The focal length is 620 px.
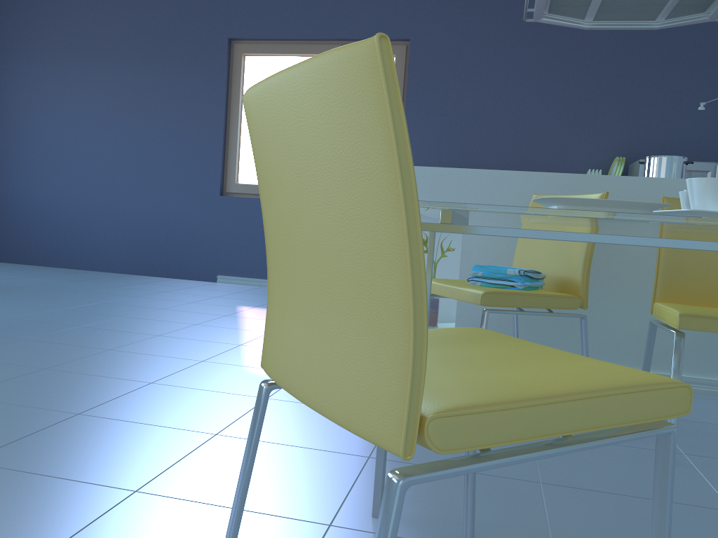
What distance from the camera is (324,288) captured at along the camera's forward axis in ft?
2.16

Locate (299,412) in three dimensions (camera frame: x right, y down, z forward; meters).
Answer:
(-0.17, 0.41, 1.76)

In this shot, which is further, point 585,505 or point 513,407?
point 585,505

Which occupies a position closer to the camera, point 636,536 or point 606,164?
point 636,536

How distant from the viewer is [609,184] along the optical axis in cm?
237

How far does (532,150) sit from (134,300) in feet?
9.60

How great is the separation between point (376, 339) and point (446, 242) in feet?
7.61

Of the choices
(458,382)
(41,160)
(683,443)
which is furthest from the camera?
(41,160)

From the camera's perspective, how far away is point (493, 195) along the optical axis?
97.1 inches

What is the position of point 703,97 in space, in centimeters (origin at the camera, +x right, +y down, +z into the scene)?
(237, -118, 427)

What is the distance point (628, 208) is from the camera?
1049 mm

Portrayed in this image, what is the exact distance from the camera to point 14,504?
1112mm

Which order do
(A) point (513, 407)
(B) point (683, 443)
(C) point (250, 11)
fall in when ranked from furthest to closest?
(C) point (250, 11)
(B) point (683, 443)
(A) point (513, 407)

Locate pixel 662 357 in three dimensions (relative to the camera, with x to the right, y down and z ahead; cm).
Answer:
(115, 34, 236)

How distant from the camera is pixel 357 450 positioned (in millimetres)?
1502

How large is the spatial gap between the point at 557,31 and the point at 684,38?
848 millimetres

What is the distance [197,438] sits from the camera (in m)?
1.51

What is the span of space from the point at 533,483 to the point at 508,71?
12.4 feet

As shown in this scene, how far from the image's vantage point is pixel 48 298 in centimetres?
362

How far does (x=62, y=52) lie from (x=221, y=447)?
16.4 ft

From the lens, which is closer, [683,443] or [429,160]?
[683,443]

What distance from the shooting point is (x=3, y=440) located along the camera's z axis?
1.41 meters

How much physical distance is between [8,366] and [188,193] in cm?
324
